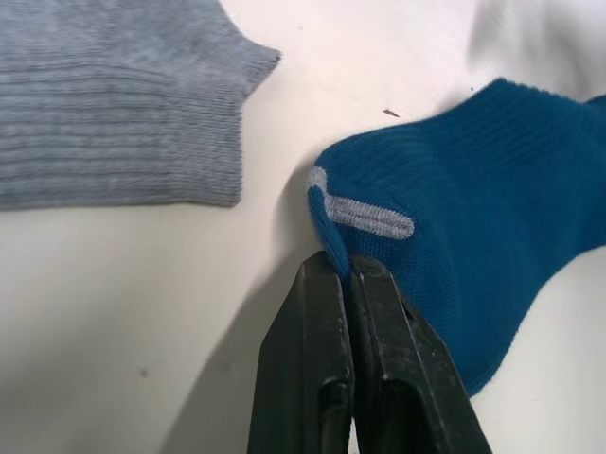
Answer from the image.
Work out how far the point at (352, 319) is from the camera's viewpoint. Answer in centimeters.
About 7.2 centimeters from the camera.

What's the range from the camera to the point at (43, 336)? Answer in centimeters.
Looks like 7.2 centimeters.

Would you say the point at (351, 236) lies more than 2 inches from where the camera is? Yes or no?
yes

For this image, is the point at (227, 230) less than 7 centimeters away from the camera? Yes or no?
no

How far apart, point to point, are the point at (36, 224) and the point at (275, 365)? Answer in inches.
Roughly 2.3 inches in a straight line.

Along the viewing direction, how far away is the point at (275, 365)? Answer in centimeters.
Estimated at 6.1 centimeters.

